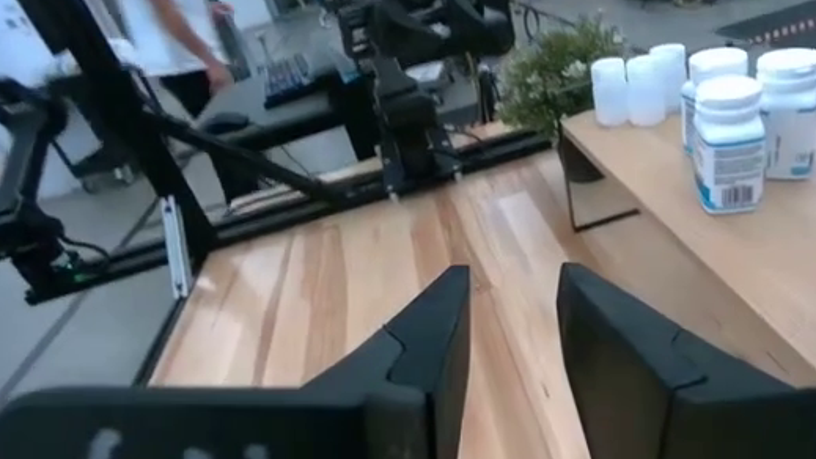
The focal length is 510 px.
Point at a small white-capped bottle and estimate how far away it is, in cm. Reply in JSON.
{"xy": [728, 140], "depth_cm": 32.7}
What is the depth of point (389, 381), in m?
0.060
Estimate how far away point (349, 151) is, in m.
1.188
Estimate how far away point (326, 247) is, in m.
0.750
